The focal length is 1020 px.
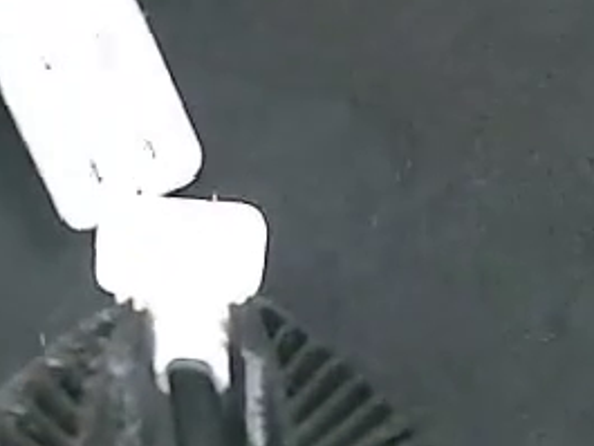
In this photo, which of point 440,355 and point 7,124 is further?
point 440,355

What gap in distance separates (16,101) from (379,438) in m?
0.12

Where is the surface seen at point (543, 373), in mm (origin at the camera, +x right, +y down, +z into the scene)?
(63, 38, 263)

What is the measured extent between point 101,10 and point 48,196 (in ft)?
0.14

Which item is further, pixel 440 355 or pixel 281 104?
pixel 440 355

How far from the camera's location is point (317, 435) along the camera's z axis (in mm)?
102

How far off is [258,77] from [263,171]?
0.069 feet

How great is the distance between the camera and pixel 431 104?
239mm

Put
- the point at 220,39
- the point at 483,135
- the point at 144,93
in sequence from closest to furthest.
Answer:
the point at 144,93 < the point at 220,39 < the point at 483,135

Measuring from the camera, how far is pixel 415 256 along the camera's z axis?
244mm

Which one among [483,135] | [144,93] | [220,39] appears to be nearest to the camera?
[144,93]

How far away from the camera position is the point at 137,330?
122mm

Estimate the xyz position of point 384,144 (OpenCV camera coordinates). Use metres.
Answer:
(0.020, -0.018, 0.237)

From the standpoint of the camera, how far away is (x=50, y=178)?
194 millimetres

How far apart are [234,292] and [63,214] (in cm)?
7.8

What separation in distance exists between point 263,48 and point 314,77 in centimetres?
1.4

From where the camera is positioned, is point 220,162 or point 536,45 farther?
point 536,45

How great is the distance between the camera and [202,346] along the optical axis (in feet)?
0.42

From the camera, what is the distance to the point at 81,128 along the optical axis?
0.625ft

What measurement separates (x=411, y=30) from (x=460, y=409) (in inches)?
3.71

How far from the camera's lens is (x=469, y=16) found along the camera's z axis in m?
0.24

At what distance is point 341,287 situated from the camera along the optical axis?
23.9 cm

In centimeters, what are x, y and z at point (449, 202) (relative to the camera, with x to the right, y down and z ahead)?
(3.7, -0.5, 24.5)
